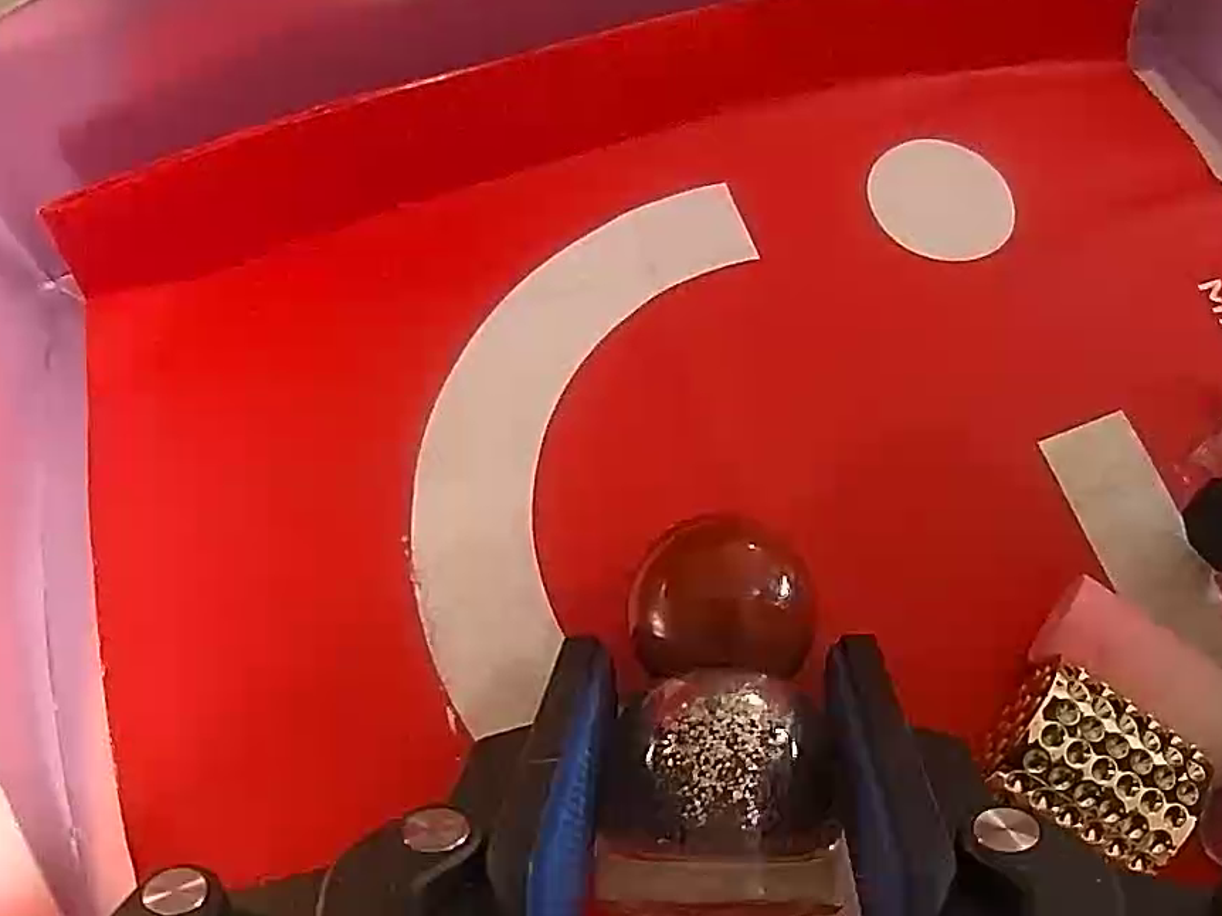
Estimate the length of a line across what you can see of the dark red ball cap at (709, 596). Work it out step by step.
Actual size ~ 2.5 cm
Edge pixels: (630, 596), (811, 598)
Apparent size = sqrt((811 - 630)**2 + (598 - 596)**2) = 181 px
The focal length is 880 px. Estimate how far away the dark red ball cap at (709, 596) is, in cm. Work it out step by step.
Depth = focal length * actual size / apparent size = 880 * 2.5 / 181 = 12.2 cm
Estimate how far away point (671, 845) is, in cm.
9.7
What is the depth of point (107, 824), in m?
0.105
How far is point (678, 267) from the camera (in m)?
0.162
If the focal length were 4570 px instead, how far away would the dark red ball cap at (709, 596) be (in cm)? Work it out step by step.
Depth = focal length * actual size / apparent size = 4570 * 2.5 / 181 = 63.1 cm
